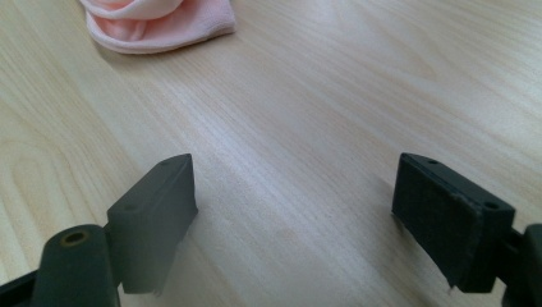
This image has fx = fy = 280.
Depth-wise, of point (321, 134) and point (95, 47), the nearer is point (321, 134).
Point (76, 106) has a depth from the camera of 13 centimetres.
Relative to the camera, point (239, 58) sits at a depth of 14 centimetres.
